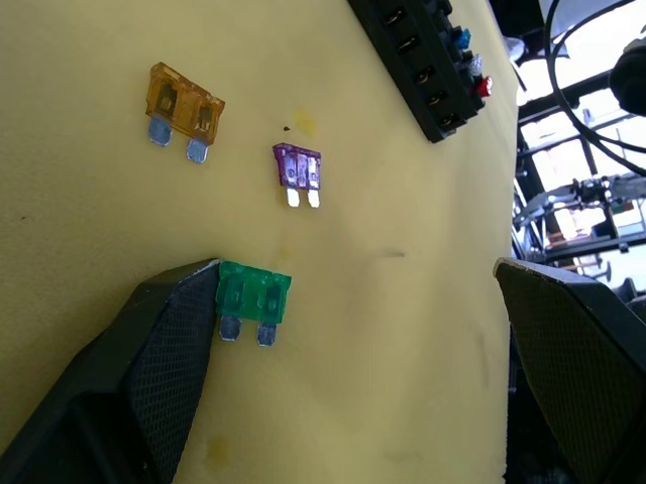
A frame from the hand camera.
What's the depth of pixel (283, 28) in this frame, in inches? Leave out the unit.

5.7

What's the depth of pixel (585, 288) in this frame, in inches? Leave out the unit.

2.8

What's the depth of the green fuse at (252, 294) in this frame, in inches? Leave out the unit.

3.9

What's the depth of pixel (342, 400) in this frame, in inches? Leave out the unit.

4.6

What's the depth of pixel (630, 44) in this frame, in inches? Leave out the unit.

14.2

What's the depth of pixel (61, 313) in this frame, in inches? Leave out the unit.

2.7

